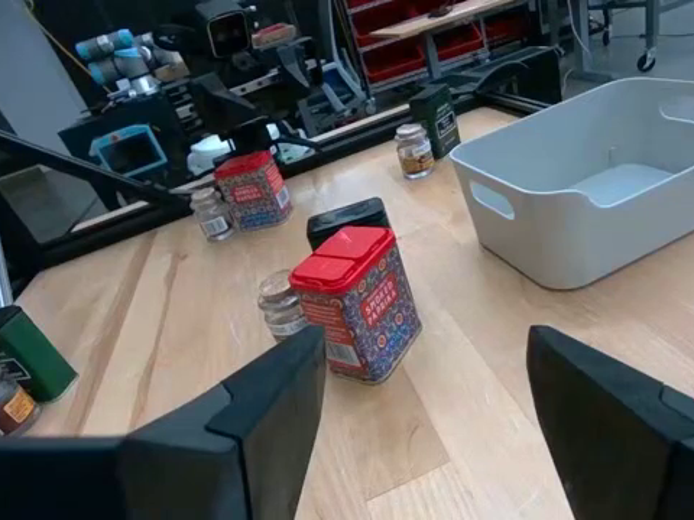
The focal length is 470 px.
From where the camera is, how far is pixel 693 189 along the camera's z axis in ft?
0.983

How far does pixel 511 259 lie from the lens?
1.137 feet

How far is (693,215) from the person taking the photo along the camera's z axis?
31.1cm

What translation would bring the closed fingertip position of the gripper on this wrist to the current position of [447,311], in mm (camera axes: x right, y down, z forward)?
(54, 19, 227)

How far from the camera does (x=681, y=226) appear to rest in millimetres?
312

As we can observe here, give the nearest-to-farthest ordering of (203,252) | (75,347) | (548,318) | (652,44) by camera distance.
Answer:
(548,318), (75,347), (203,252), (652,44)

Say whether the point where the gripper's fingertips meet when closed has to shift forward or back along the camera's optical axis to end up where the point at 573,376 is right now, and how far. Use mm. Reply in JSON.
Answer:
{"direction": "back", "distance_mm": 26}

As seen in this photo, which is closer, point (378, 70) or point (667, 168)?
point (667, 168)

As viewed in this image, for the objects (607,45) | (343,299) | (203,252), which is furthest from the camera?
(607,45)

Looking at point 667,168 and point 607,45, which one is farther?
point 607,45

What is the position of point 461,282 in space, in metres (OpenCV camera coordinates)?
(0.089, 0.017, 0.357)

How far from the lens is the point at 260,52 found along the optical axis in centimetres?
52.2

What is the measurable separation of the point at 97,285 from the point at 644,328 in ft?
1.912

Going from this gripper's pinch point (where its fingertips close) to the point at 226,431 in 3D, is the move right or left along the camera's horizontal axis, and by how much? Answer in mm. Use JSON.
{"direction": "left", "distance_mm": 34}

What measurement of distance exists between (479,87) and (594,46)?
3.656m

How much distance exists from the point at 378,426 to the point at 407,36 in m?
3.281

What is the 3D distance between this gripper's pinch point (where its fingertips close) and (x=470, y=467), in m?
0.154

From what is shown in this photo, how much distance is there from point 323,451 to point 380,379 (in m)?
0.057

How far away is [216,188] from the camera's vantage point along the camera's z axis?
595mm

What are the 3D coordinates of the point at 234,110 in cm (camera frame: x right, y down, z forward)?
(-11.0, -14.9, 47.6)

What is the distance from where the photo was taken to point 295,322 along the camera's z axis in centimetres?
32.9

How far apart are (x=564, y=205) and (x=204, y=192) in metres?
0.435

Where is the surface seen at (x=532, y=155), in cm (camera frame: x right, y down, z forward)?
(16.5, -9.3, 40.6)

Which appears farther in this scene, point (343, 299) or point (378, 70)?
point (378, 70)

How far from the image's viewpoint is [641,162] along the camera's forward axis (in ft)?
1.362

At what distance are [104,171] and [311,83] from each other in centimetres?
34.7

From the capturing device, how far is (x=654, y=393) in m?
0.068
